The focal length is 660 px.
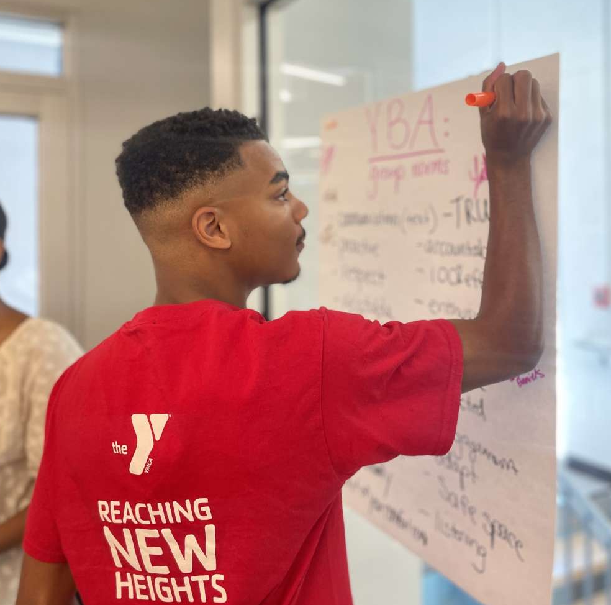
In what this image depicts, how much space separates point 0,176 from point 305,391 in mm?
963

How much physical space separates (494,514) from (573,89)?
2438mm

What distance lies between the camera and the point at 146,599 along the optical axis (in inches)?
29.4

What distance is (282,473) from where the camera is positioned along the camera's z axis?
2.19ft

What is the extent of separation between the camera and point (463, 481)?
997mm

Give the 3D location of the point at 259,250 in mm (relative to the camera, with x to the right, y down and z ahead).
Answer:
(-53, -60, 760)

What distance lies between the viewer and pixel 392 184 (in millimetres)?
1135

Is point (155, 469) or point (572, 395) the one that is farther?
point (572, 395)

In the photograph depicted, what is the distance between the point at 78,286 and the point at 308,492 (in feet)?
2.89

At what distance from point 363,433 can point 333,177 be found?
0.77 m

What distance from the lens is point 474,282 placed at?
3.10 feet

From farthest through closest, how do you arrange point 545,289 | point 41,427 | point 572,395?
point 572,395
point 41,427
point 545,289

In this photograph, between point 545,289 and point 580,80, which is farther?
point 580,80

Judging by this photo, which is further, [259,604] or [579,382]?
[579,382]

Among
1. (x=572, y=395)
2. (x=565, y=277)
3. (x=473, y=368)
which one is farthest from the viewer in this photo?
(x=565, y=277)

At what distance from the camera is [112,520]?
73cm

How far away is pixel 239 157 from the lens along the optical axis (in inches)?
29.4

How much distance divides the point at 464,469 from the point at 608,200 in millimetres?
2304

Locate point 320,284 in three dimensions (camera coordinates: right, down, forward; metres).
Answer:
(0.03, -0.04, 1.38)

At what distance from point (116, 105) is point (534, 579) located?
110 cm

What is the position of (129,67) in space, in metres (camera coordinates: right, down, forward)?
(-0.35, -0.46, 1.31)

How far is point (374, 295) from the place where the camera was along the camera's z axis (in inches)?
47.3

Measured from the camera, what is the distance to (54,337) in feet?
3.77
